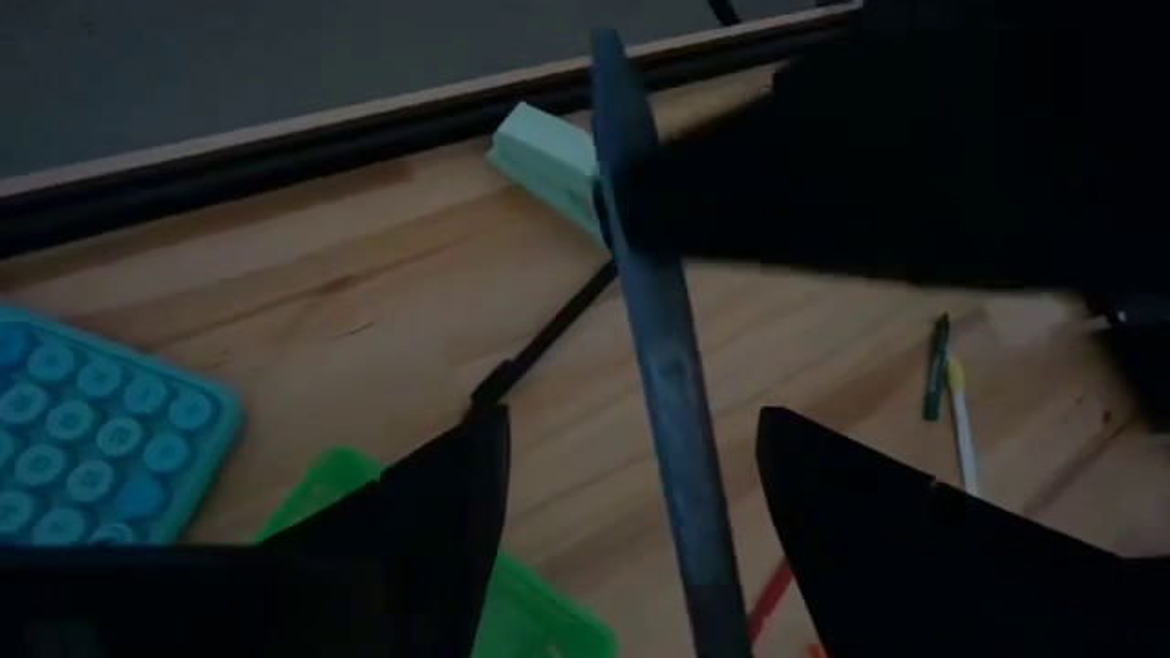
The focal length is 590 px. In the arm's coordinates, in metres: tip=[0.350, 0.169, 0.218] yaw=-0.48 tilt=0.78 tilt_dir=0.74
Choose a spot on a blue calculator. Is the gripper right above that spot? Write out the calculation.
Blue calculator: at (119, 426)
Where the gripper would land: (470, 520)
Offset right in the picture ≈ -0.157 m
Offset up in the picture ≈ 0.033 m
Picture right, in the arm's axes = (cos(yaw), sin(yaw)) = (cos(-0.48), sin(-0.48)) = (0.887, -0.462)
Picture up, in the arm's axes = (-sin(yaw), cos(yaw)) = (0.462, 0.887)
Move = offset right · picture right + offset up · picture up = -0.157 · (0.887, -0.462) + 0.033 · (0.462, 0.887) = (-0.124, 0.102) m
New position = tip + move = (0.350, 0.169) + (-0.124, 0.102) = (0.226, 0.271) m
Length of the move = √((-0.124)² + 0.102²) = 0.161 m
Lined up (within 0.02 m)? 0.161 ≥ 0.02, so no
